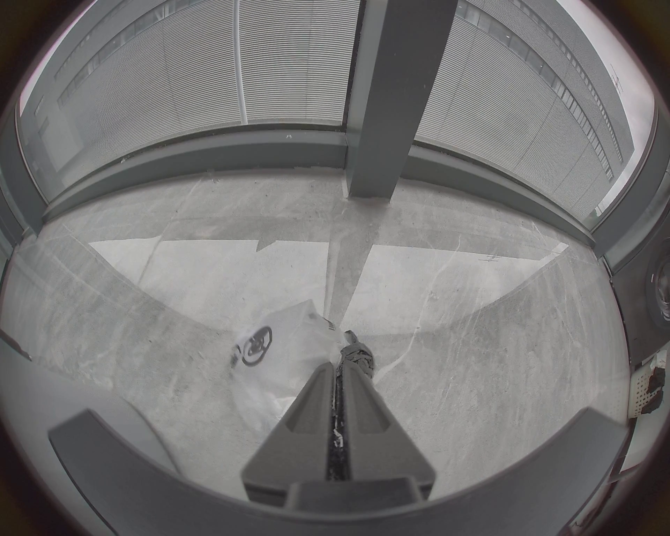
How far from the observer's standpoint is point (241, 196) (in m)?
0.238

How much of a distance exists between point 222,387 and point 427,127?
50.4cm

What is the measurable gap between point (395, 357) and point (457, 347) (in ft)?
0.236

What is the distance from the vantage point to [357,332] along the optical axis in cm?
15.9

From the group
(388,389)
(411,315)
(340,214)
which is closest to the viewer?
(388,389)

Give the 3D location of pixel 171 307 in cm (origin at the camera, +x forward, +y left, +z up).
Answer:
(14.9, 17.2, -4.0)

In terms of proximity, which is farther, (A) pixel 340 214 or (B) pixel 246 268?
(A) pixel 340 214

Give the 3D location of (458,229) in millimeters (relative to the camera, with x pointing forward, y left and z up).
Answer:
(250, -196, 64)

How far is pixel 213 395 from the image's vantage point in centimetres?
11.6

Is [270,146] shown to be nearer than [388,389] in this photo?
No

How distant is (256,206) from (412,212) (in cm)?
22.6

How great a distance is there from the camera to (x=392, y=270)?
197 mm

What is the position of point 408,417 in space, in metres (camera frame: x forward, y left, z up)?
(0.122, -0.063, -0.127)

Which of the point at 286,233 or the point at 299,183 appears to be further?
the point at 299,183

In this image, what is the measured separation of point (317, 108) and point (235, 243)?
285 mm

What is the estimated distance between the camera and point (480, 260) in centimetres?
22.2

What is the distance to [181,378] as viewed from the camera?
11.7 centimetres

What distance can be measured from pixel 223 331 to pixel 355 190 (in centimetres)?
23.6

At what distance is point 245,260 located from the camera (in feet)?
0.609

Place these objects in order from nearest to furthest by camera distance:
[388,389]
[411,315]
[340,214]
[388,389]
[411,315]
[340,214]

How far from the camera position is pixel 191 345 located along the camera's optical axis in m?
0.134

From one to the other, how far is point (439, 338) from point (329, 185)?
0.250 meters

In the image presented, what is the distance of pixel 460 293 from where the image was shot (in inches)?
7.47
